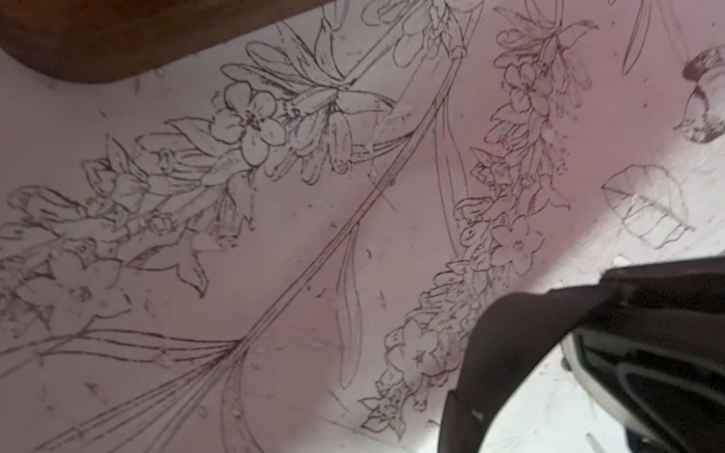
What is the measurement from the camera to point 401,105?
170mm

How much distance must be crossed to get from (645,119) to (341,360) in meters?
0.156

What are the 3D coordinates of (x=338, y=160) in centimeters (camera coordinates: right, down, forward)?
(-0.7, -2.0, 16.3)

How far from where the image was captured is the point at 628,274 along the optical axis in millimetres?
98

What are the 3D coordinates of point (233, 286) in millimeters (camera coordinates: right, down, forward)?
(-35, 16, 152)

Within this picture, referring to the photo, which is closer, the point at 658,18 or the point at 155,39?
the point at 155,39

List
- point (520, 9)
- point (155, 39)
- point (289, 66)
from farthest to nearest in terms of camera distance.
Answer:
point (520, 9) > point (289, 66) > point (155, 39)

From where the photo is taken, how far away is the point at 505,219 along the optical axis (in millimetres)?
173

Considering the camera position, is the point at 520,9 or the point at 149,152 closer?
the point at 149,152

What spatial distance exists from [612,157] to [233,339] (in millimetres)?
153

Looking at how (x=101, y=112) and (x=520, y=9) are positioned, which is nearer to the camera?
(x=101, y=112)

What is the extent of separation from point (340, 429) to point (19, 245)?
9.5 cm

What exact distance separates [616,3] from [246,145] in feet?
0.539

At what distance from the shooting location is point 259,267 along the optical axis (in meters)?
0.154

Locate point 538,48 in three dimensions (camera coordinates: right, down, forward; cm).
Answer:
(7.0, -6.6, 18.6)

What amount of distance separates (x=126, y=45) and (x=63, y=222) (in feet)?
0.151

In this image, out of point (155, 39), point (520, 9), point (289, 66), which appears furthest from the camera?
point (520, 9)

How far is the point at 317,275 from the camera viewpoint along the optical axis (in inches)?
6.17

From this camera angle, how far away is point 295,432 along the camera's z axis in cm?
15.0

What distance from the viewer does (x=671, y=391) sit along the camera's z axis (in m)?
0.090

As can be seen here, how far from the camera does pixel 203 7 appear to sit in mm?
142

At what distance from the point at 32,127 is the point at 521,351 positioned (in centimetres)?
13.5

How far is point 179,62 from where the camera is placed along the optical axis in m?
0.157
